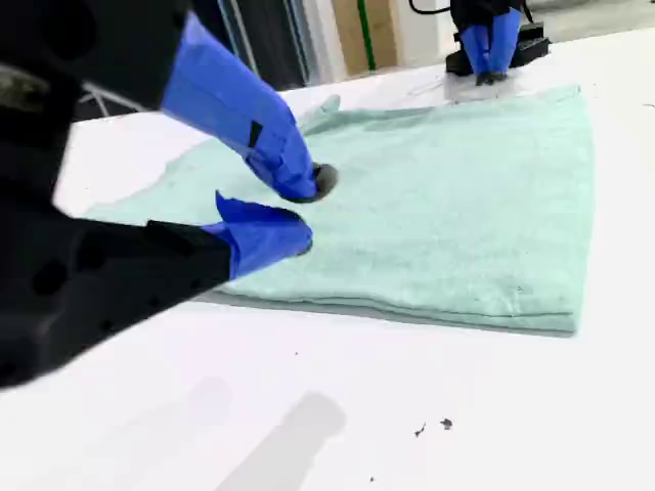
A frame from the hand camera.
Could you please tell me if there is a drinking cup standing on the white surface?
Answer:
No, there isn't.
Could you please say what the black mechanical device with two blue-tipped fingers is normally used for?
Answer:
Grasping and moving objects
ok so the spot at pixel 571,454 and the spot at pixel 218,439, which one is further away from the camera in this shot
Answer:
spot at pixel 218,439
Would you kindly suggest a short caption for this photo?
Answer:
Robot gripper above a work surface
